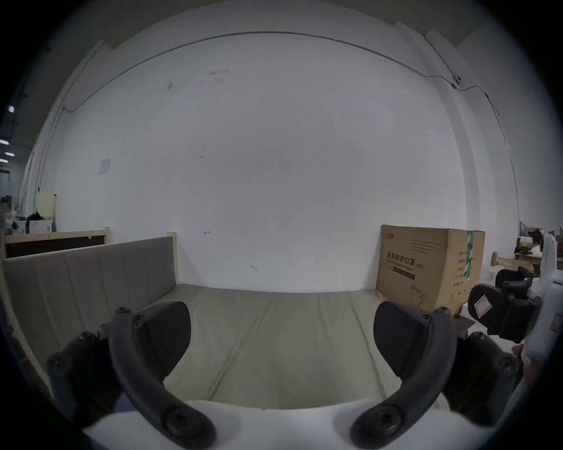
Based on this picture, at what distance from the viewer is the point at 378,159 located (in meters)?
1.092

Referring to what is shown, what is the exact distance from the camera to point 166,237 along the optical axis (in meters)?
0.962

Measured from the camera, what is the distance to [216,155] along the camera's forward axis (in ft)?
3.508

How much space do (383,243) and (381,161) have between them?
2.097 ft

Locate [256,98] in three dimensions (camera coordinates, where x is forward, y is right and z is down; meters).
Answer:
(1.058, -0.198, -1.002)

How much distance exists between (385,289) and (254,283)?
0.936 m

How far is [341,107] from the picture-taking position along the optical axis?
3.513ft

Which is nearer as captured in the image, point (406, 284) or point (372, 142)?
point (406, 284)

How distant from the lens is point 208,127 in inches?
41.68

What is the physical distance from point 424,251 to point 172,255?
5.149 feet

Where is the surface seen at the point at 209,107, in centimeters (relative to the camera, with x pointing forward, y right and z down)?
(105.1, -58.5, -95.8)

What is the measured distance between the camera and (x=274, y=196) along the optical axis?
3.574 feet

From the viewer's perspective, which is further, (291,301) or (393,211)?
(393,211)

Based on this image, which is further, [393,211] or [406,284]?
[393,211]

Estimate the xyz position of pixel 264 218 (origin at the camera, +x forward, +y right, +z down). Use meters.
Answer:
(1.093, -0.112, -0.049)

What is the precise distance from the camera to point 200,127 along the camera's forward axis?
105.7 centimetres

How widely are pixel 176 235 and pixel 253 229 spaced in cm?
59.5

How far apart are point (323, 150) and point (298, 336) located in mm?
1133

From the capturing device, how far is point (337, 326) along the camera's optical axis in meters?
0.667

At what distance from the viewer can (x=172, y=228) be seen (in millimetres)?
1076

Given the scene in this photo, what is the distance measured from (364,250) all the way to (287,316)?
0.731 metres
